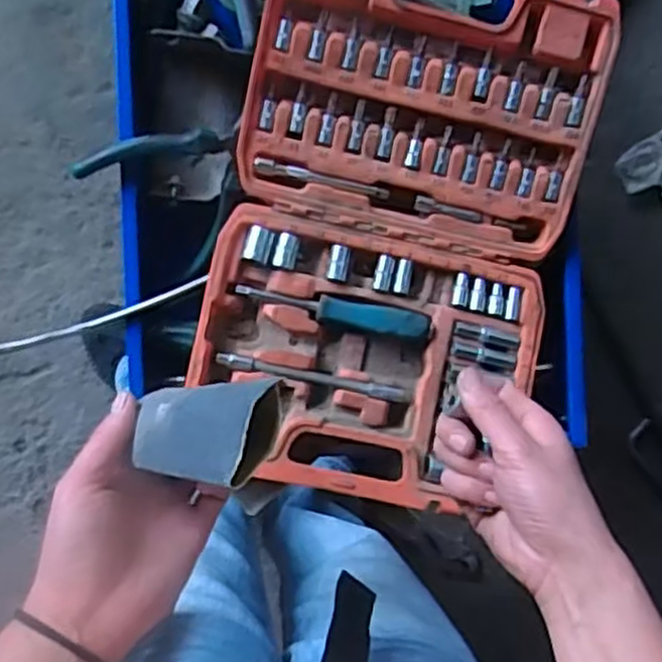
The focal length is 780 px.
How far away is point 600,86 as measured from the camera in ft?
1.798

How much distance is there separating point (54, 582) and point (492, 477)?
0.234 meters

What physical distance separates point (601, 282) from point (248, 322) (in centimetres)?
82.6

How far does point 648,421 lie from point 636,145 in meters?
0.440

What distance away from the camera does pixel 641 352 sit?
123.7 cm

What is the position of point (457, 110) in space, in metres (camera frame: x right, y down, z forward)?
(0.091, -0.157, 0.554)

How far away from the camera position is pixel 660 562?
4.121ft

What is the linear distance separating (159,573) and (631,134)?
42.04 inches

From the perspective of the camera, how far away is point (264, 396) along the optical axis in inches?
13.13

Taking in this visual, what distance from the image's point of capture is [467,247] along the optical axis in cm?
57.2

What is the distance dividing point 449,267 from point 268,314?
0.137m

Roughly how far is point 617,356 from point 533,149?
770 millimetres

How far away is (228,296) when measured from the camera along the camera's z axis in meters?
0.567

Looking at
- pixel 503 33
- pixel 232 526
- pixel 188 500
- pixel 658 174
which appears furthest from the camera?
pixel 658 174

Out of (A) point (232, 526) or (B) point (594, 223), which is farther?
(B) point (594, 223)

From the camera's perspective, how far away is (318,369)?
572 mm

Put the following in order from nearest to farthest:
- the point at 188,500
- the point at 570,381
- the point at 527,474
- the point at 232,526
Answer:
the point at 527,474 < the point at 188,500 < the point at 570,381 < the point at 232,526

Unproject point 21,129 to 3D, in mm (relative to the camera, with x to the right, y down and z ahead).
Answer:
(-495, -323, 1274)

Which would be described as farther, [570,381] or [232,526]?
[232,526]

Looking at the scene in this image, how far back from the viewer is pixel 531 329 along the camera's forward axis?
1.888ft

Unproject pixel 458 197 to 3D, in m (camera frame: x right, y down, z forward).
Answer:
(0.094, -0.097, 0.568)

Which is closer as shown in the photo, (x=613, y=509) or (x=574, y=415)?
(x=574, y=415)

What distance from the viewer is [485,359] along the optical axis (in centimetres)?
57.8
